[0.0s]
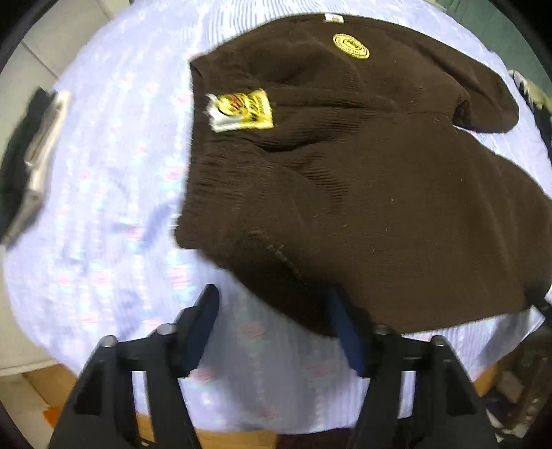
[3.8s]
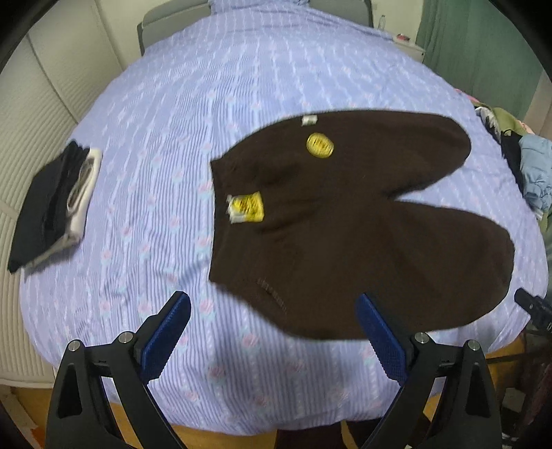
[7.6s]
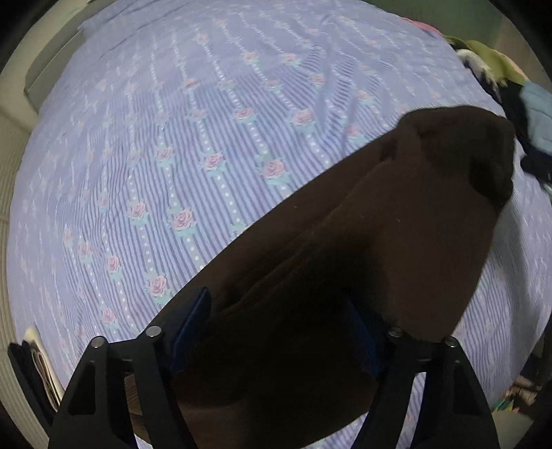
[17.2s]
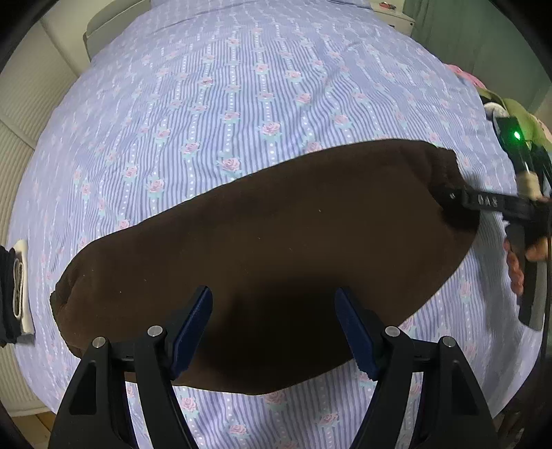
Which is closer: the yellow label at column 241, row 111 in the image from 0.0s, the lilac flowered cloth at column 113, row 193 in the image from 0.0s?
yellow label
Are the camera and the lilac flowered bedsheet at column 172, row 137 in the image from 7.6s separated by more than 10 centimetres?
Yes.
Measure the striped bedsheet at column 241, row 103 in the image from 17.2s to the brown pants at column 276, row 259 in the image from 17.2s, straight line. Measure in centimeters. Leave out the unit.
23.7
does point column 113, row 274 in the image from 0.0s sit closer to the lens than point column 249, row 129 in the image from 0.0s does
No.
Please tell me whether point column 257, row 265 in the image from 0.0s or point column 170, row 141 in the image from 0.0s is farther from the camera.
point column 170, row 141 in the image from 0.0s
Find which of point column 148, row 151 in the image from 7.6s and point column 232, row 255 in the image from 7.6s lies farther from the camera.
point column 148, row 151 in the image from 7.6s
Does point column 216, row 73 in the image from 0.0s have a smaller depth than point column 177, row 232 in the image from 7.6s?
Yes.
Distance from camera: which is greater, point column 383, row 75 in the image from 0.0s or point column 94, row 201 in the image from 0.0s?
point column 94, row 201 in the image from 0.0s
